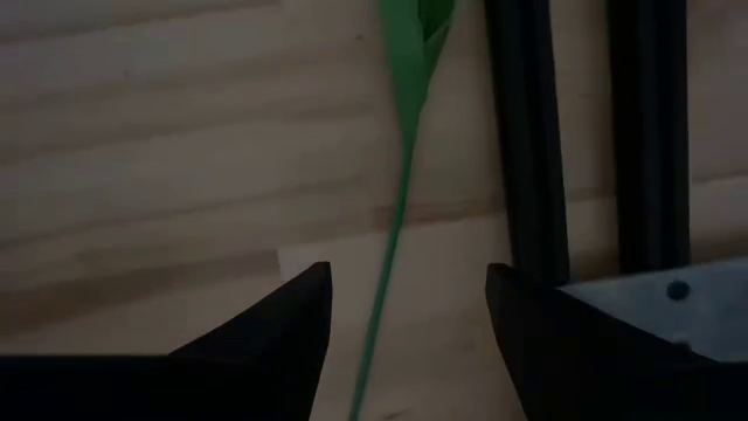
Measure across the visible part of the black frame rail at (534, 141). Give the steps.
Physical size ≈ 2.5 cm
Edge pixels: (501, 144), (559, 139)
Apparent size = √((559 - 501)² + (144 - 139)²) = 58 px
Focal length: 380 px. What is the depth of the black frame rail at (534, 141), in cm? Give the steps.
Depth = focal length · physical size / apparent size = 380 · 2.5 / 58 = 16.4 cm
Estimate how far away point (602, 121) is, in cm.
18.2
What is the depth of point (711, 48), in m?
0.166
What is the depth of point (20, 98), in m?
0.182
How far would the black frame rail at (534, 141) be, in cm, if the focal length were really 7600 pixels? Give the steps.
Depth = focal length · physical size / apparent size = 7600 · 2.5 / 58 = 327.6 cm
